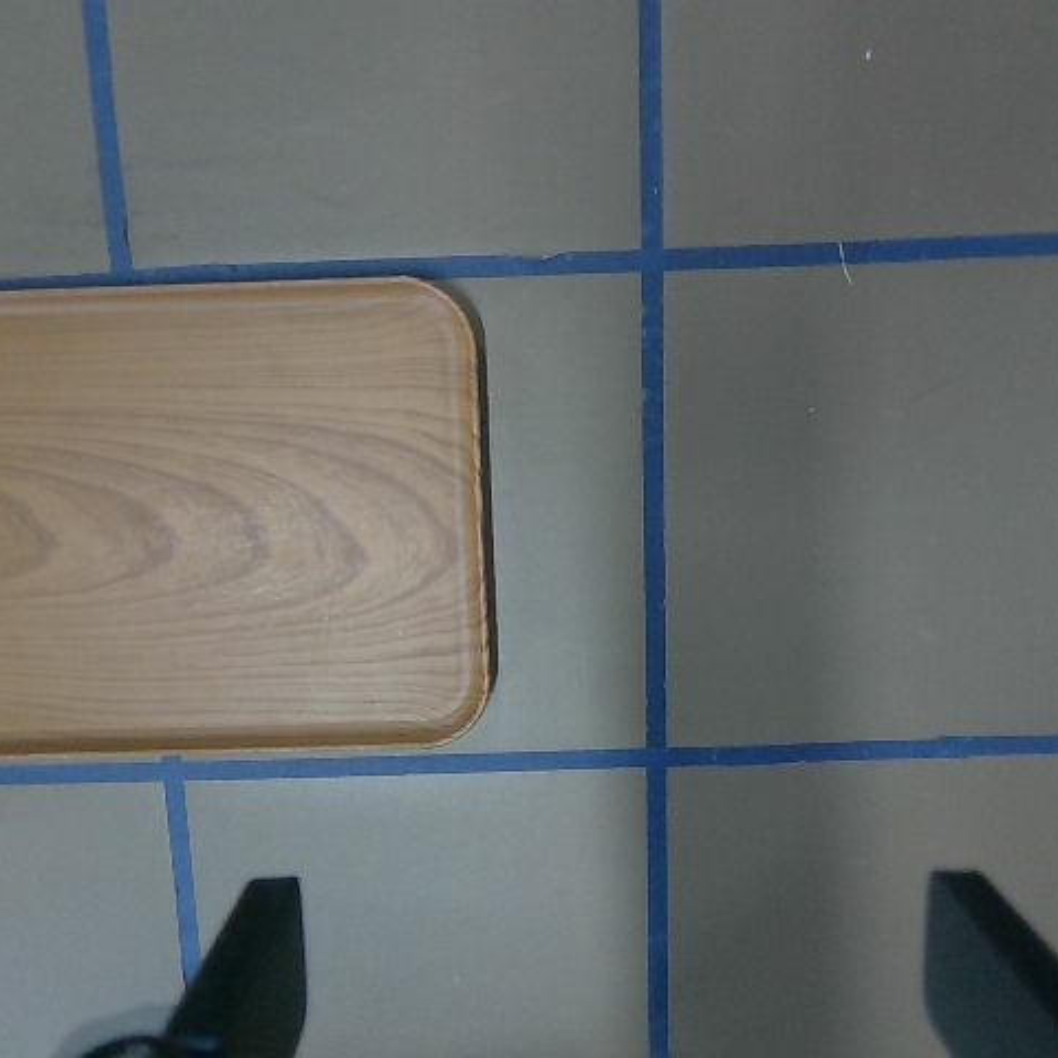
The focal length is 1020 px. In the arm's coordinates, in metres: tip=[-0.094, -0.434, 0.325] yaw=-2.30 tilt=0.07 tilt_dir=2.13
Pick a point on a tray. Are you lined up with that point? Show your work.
Tray: pixel (148, 516)
Going straight down, the gripper lands at: (568, 532)
Offset right in the image ≈ -0.201 m
Offset up in the image ≈ 0.010 m
Image right, in the arm's axes = (cos(yaw), sin(yaw)) = (cos(-2.30), sin(-2.30)) = (-0.666, -0.746)
Image up, in the arm's axes = (-sin(yaw), cos(yaw)) = (0.746, -0.666)
Move = offset right × image right + offset up × image up = -0.201 × (-0.666, -0.746) + 0.010 × (0.746, -0.666) = (0.141, 0.143) m
Goal = tip + move = (-0.094, -0.434) + (0.141, 0.143) = (0.047, -0.291) m
Length of the move = √(0.141² + 0.143²) = 0.201 m
Lined up (within 0.02 m)? 0.201 ≥ 0.02, so no
